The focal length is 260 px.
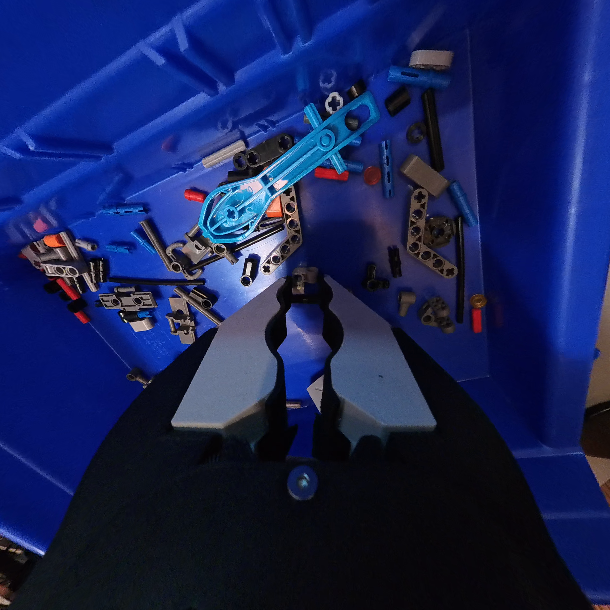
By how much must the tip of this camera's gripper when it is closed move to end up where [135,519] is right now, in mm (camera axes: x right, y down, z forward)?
(-29, 53, -107)

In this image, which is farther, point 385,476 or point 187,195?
point 187,195

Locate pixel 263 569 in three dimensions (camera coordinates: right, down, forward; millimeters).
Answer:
(-6, 41, 39)

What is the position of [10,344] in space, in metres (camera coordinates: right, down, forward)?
(-0.172, 0.023, 0.149)

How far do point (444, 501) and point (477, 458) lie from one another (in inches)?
0.64

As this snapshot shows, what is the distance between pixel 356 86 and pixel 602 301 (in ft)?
0.40

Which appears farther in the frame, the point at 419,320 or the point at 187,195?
the point at 419,320

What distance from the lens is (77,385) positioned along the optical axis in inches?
6.94

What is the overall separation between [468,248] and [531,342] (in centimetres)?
5.3

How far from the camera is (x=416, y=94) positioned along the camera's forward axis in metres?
0.11

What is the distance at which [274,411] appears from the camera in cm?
7.3

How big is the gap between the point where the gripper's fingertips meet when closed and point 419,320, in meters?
0.08

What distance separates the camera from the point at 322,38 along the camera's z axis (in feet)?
0.22

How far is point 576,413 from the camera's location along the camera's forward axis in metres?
0.12

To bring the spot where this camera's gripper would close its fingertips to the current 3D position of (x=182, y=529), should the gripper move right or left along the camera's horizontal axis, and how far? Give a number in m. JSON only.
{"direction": "left", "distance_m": 0.021}

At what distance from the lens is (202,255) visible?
150 mm

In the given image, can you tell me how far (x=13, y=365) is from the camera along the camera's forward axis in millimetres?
149

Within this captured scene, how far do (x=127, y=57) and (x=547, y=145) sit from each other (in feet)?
0.38

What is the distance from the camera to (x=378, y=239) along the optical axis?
138 mm

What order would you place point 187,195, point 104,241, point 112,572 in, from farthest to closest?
point 104,241 > point 187,195 > point 112,572

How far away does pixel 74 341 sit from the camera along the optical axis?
0.18 meters

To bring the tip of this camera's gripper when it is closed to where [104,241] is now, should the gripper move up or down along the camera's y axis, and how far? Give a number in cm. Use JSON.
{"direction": "up", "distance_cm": 2.3}

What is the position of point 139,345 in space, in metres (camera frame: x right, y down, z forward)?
(-0.127, 0.031, 0.196)

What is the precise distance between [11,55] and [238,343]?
76 mm

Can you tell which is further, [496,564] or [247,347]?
[247,347]

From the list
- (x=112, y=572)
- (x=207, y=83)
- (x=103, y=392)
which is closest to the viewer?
(x=112, y=572)

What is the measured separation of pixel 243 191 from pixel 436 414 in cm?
11.9
